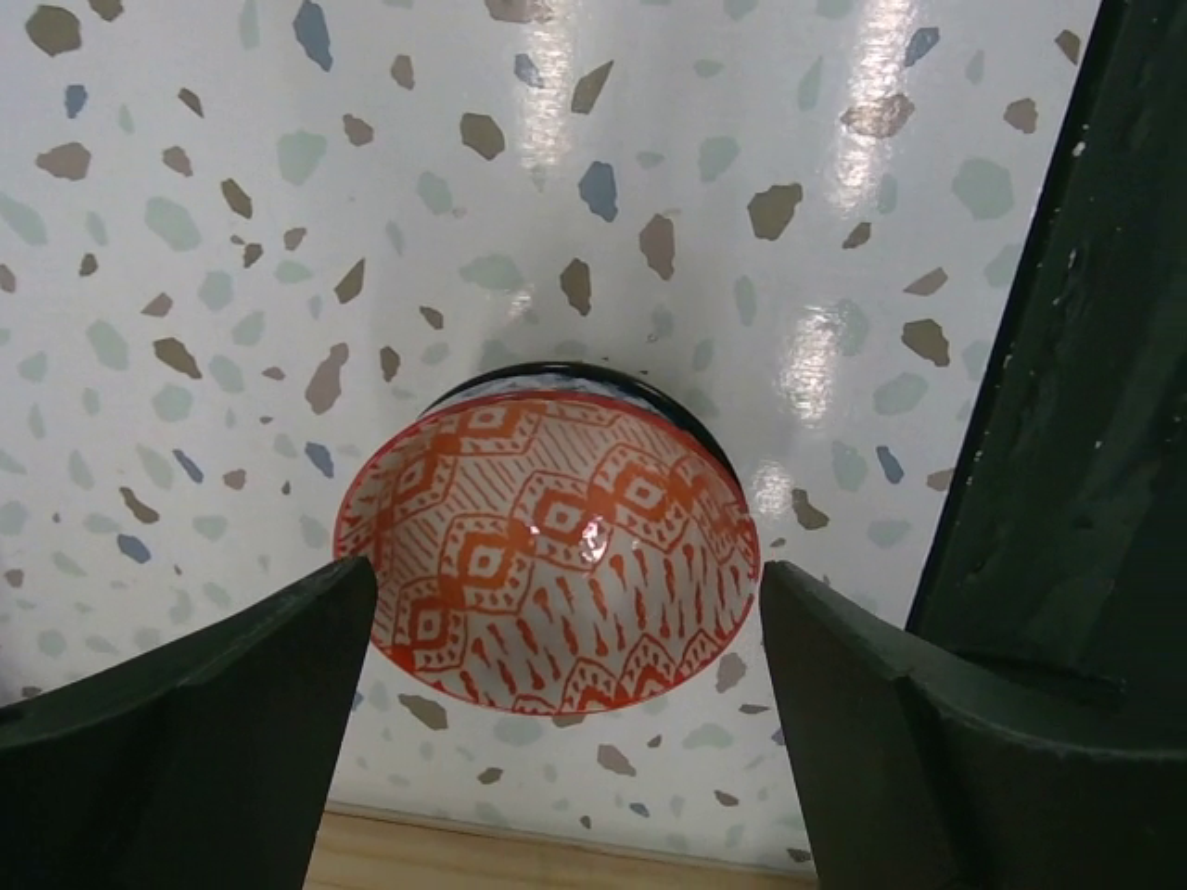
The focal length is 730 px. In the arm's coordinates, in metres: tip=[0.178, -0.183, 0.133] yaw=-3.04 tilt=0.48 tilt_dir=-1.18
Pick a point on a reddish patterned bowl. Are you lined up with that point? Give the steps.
Reddish patterned bowl: pixel (559, 542)
Where the gripper would land: (613, 436)
Offset right in the image ≈ -0.017 m
Offset up in the image ≈ -0.034 m
Image right, in the arm's axes = (cos(yaw), sin(yaw)) = (cos(-3.04), sin(-3.04)) = (-0.995, -0.101)
Image up, in the arm's axes = (-sin(yaw), cos(yaw)) = (0.101, -0.995)
Move = offset right × image right + offset up × image up = -0.017 × (-0.995, -0.101) + (-0.034) × (0.101, -0.995) = (0.013, 0.036) m
Target = tip + move = (0.178, -0.183) + (0.013, 0.036) = (0.191, -0.147) m
Distance to move = √(0.013² + 0.036²) = 0.038 m
Lined up (within 0.02 m)? 0.038 ≥ 0.02, so no
